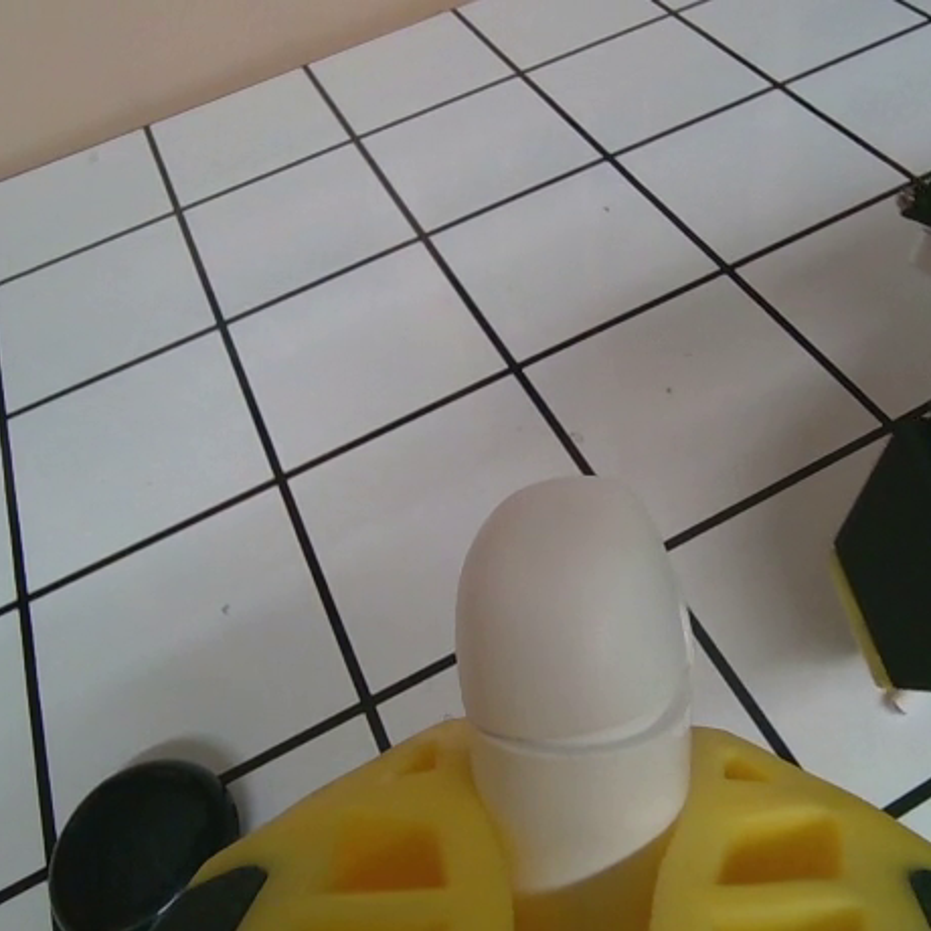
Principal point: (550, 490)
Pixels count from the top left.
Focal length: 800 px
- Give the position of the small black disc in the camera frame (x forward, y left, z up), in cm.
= 21.3, 11.0, -9.8
